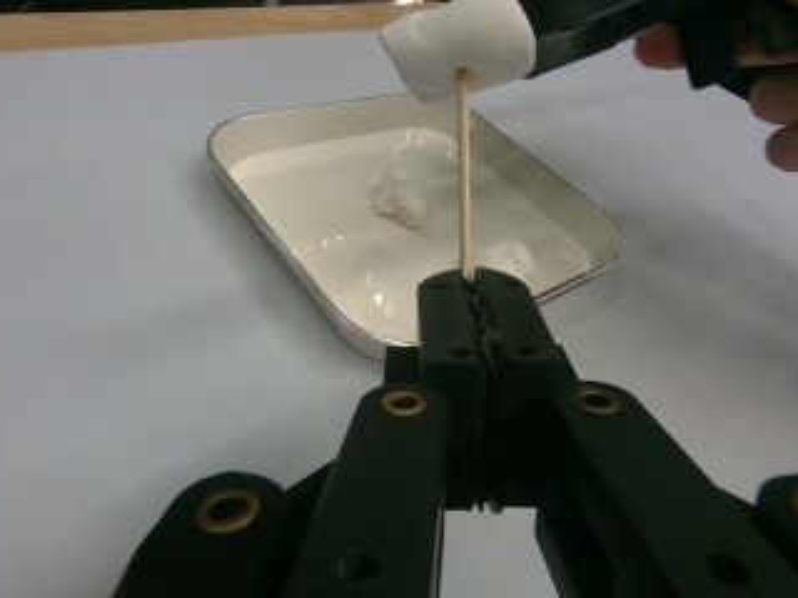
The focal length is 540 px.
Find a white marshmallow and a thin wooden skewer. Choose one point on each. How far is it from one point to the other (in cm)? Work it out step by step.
White marshmallow: at (472, 36), depth ≈ 15.3 cm
Thin wooden skewer: at (462, 71), depth ≈ 16.1 cm
Offset in the image plane ≈ 0.7 cm
Depth offset = 16.1 − 15.3 = 0.8 cm
Distance = √(offset in the image plane² + depth offset²) = √(0.7² + 0.8²) = 1.1 cm
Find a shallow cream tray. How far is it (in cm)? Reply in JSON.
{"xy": [305, 158], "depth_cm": 26.5}
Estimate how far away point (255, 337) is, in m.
0.187
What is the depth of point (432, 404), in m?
0.073
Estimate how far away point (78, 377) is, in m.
0.162
